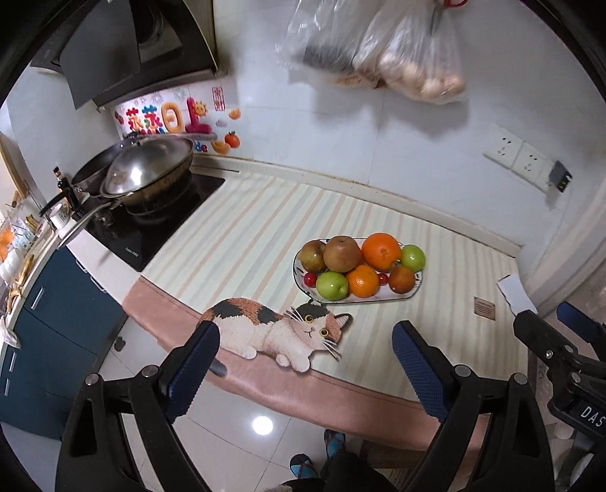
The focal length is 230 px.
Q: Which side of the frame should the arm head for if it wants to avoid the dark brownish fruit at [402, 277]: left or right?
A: left
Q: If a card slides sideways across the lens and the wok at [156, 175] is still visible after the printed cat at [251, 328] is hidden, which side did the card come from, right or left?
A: right
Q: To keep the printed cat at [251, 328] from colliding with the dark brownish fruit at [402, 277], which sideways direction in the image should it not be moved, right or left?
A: right
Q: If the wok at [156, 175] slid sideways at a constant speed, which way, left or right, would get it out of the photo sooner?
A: left
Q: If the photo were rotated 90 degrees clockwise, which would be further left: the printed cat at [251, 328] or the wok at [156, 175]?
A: the printed cat
